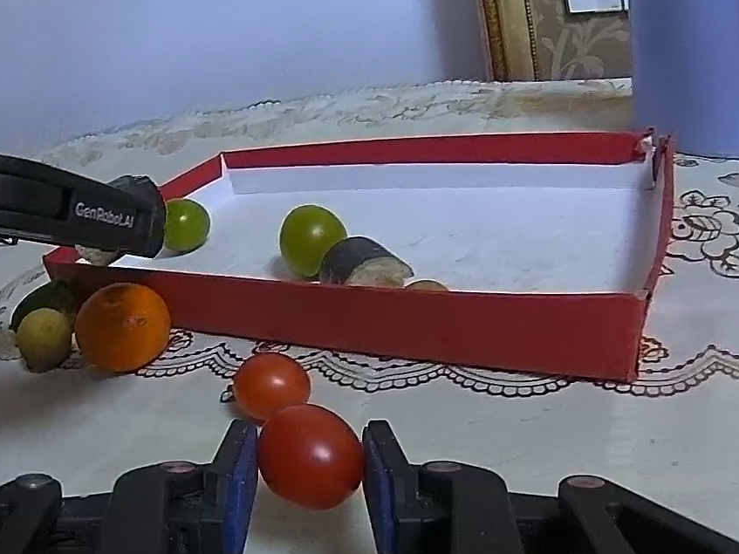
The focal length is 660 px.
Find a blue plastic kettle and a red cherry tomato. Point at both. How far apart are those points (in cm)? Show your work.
Blue plastic kettle: pixel (725, 43), depth ≈ 35.2 cm
Red cherry tomato: pixel (308, 448), depth ≈ 13.1 cm
Offset across the image ≈ 34.1 cm
Depth offset = 35.2 − 13.1 = 22.1 cm
Straight-line distance = √(offset across the image² + depth offset²) = √(34.1² + 22.1²) = 40.6 cm
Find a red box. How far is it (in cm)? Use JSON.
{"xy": [516, 221], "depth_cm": 34.8}
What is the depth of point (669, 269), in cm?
27.3
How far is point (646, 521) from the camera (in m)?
0.075
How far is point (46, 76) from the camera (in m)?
1.190
